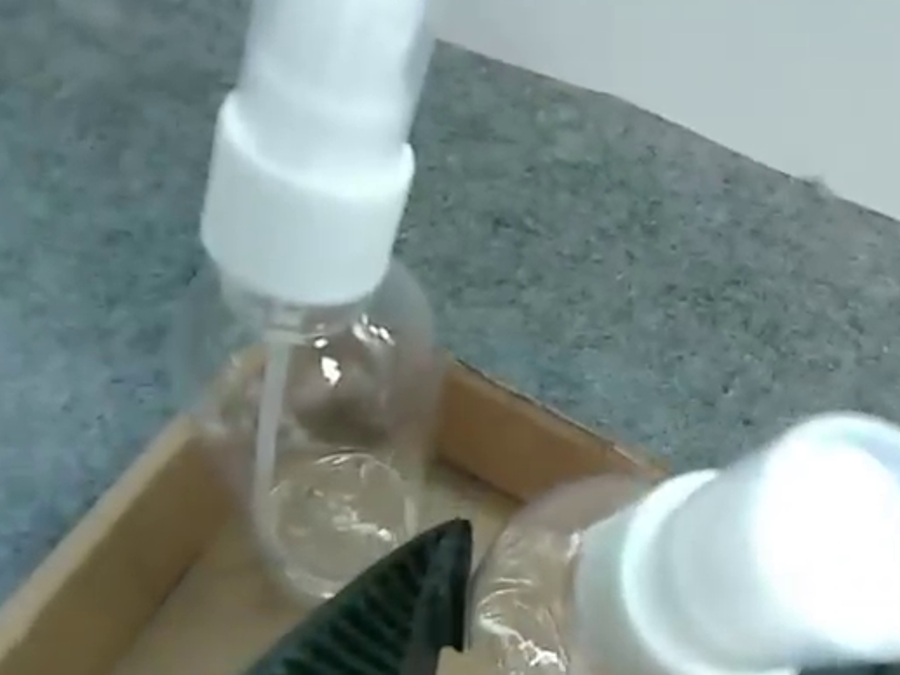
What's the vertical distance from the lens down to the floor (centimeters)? The camera is at 19.2 centimeters.
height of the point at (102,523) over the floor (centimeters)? Its height is 4.1 centimeters.
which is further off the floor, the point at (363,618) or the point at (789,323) It's the point at (363,618).
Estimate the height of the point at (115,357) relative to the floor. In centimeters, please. Its height is 0.0 centimeters.
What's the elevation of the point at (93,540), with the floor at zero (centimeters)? Its height is 4.1 centimeters.
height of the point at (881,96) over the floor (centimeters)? Its height is 3.7 centimeters.
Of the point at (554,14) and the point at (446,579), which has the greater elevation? It's the point at (446,579).
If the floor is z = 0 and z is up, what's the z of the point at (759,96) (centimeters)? It's 2.2 centimeters up.
